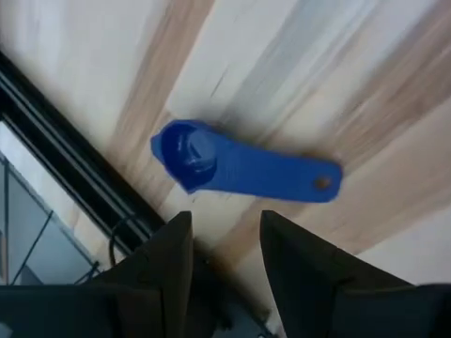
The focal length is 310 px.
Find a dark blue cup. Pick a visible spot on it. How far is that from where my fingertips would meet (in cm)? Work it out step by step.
Where the fingertips would meet: pixel (225, 225), depth: about 11.0 cm
Dark blue cup: pixel (194, 160), depth: about 23.9 cm
Forward = object depth - fingertip depth = 23.9 - 11.0 = 12.9 cm
Right of the fingertips: about -1.2 cm
Down from the fingertips: about -2.9 cm
Distance = sqrt(forward^2 + right^2 + down^2) = sqrt(12.9^2 + (-1.2)^2 + (-2.9)^2) = 13.3 cm
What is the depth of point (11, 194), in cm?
252.7
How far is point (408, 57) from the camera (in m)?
0.144
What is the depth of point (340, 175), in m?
0.182
